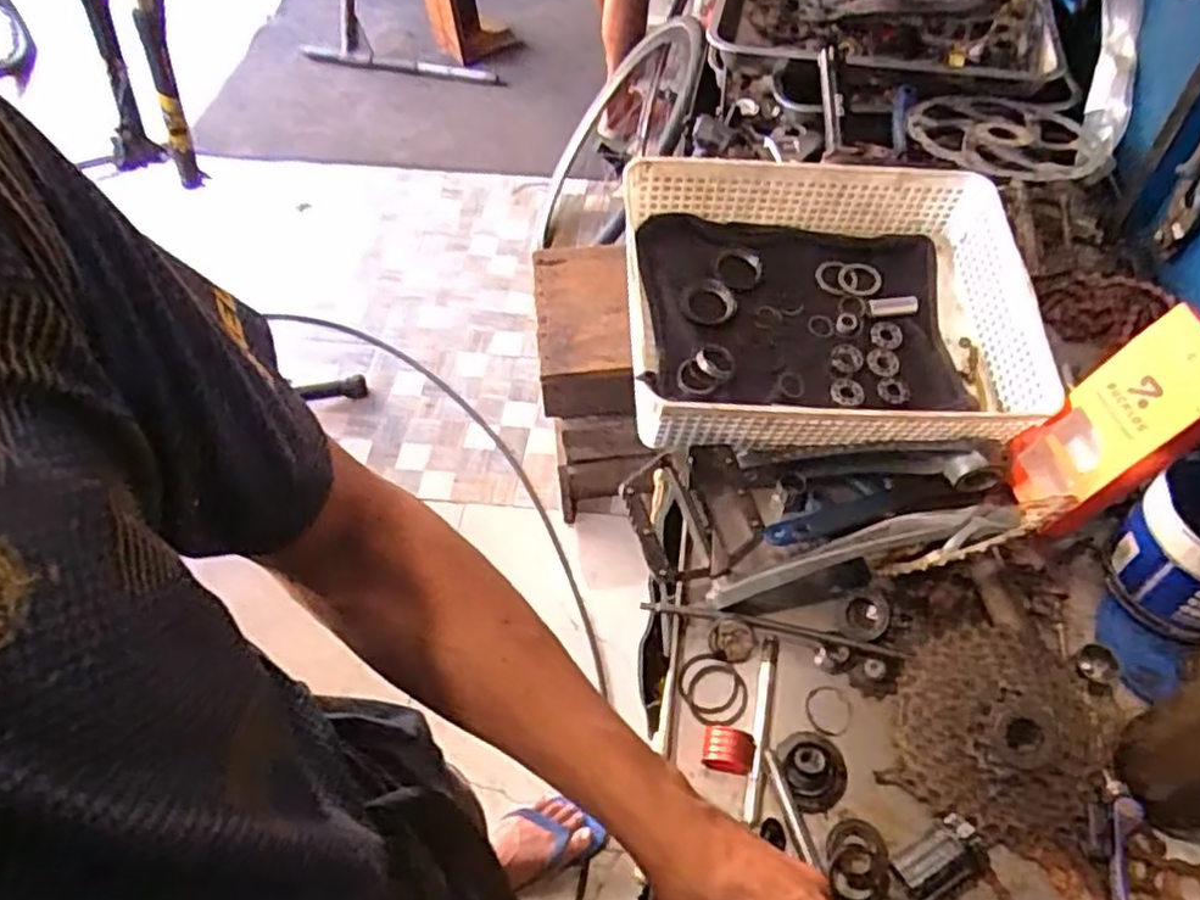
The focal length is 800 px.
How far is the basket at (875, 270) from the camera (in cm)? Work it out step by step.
Edge pixels: (628, 303), (1039, 306)
True size ≈ 34.7 cm
Size in the image = sqrt((1039 - 628)^2 + (306 - 303)^2) = 411 px
Depth = focal length * true size / size in the image = 800 * 34.7 / 411 = 67.5 cm
